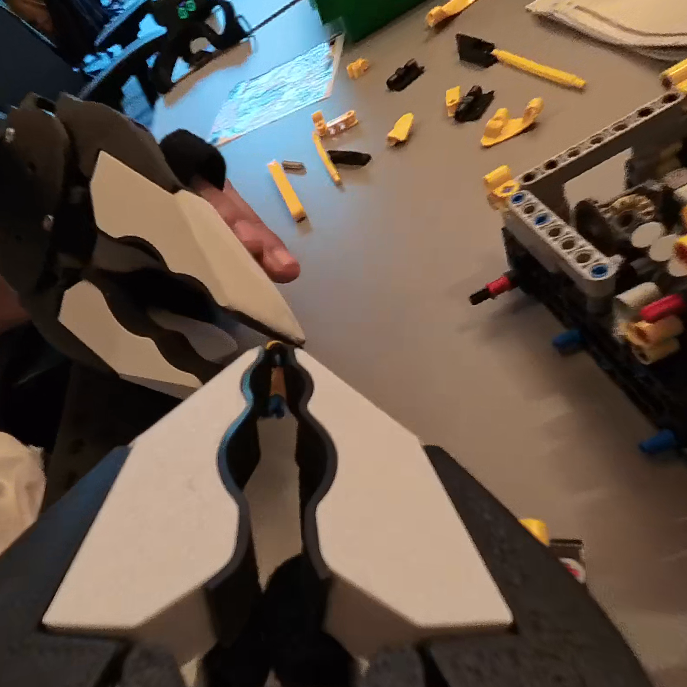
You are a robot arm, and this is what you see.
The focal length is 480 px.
point (x=99, y=377)/point (x=92, y=353) closer to camera: point (x=92, y=353)
point (x=505, y=621) distance from lens: 6.3 cm
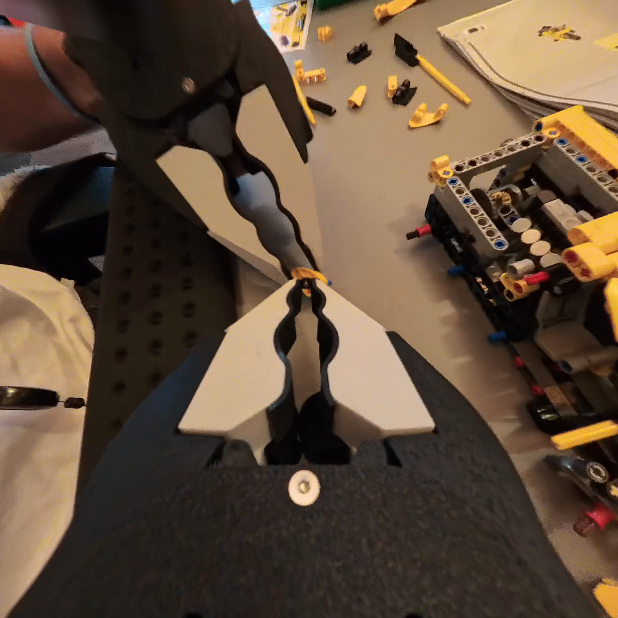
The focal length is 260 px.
point (x=239, y=86)/point (x=610, y=65) closer to camera: point (x=239, y=86)
point (x=426, y=266) distance from lens: 18.2 cm
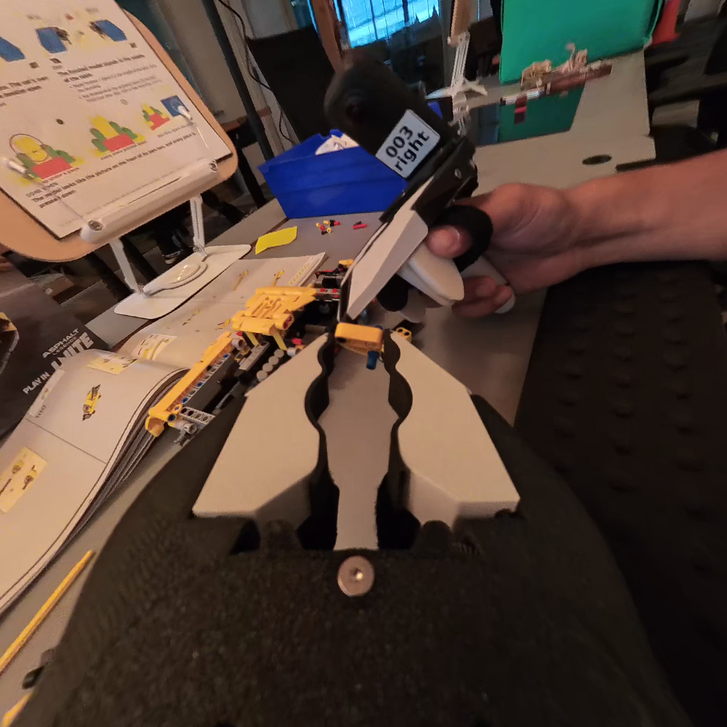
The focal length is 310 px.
point (x=60, y=468)/point (x=298, y=161) closer to camera: point (x=60, y=468)
point (x=342, y=365) distance from lens: 28.0 cm
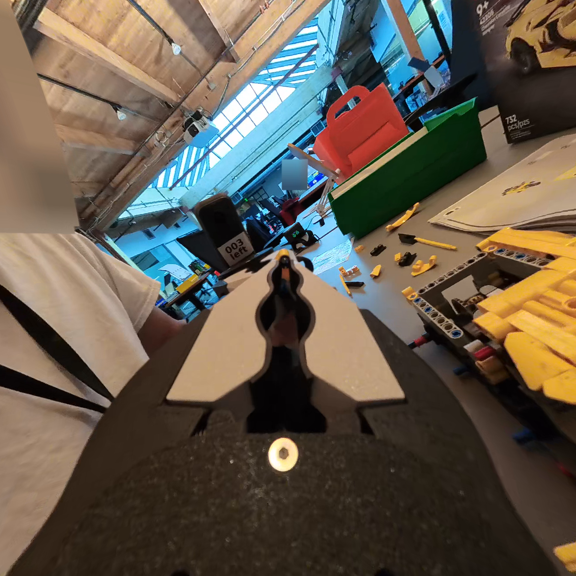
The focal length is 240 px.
point (x=425, y=51)/point (x=553, y=476) closer to camera: point (x=553, y=476)
point (x=166, y=56) distance from lens: 353.1 cm
